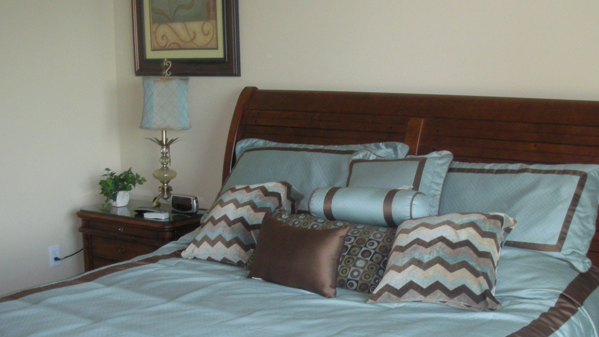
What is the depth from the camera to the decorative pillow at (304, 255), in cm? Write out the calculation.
Opposite edges: (256, 244), (339, 260)
True span across the line of sight ≈ 30.2 cm
Span in pixels = √((339 − 256)² + (260 − 244)²) = 85 px
Focal length ≈ 820 px
Distance from the camera = focal length × true span / span in pixels = 820 × 30.2 / 85 = 291.3 cm
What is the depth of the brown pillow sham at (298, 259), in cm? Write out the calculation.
Opposite edges: (256, 244), (339, 260)
True span across the line of sight ≈ 30.2 cm
Span in pixels = √((339 − 256)² + (260 − 244)²) = 85 px
Distance from the camera = focal length × true span / span in pixels = 820 × 30.2 / 85 = 291.3 cm
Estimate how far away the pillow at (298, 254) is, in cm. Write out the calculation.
Opposite edges: (255, 244), (338, 261)
True span across the line of sight ≈ 30.2 cm
Span in pixels = √((338 − 255)² + (261 − 244)²) = 85 px
Distance from the camera = focal length × true span / span in pixels = 820 × 30.2 / 85 = 291.3 cm
